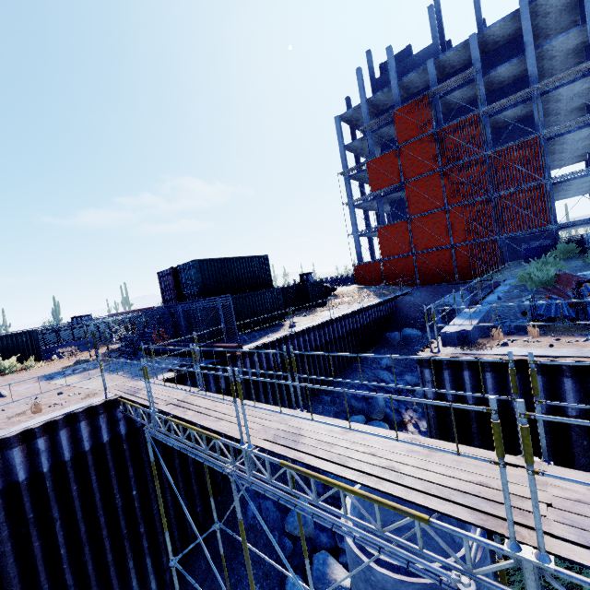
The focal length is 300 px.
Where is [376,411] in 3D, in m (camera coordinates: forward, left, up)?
(16.19, -4.48, -6.40)

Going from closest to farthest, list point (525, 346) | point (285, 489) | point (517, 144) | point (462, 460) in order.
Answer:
point (462, 460) → point (285, 489) → point (525, 346) → point (517, 144)

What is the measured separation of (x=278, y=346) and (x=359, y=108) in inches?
1420

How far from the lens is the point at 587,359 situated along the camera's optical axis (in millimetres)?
6570

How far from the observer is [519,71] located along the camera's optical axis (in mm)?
29031

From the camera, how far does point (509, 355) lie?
3.74m

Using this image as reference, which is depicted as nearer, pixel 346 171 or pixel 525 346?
pixel 525 346

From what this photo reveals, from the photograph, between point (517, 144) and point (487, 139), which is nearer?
point (517, 144)

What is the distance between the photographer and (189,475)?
11336 mm

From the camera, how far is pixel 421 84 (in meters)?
35.2

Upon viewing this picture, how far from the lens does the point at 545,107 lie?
28828 mm

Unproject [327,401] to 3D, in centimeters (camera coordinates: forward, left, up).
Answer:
(1691, -188, -610)

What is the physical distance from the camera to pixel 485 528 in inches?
116

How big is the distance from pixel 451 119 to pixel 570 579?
42551 millimetres

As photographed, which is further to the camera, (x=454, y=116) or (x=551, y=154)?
(x=454, y=116)

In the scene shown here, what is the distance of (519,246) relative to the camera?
105ft

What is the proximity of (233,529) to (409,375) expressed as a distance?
1312 cm

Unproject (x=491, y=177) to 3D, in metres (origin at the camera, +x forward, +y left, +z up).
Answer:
(27.88, -18.60, 11.11)

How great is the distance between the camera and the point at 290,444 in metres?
5.03

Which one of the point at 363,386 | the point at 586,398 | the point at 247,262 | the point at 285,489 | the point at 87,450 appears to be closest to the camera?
the point at 285,489

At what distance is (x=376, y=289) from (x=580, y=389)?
26586 millimetres

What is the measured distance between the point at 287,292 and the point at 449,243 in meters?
18.7

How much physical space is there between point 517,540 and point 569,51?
1646 inches
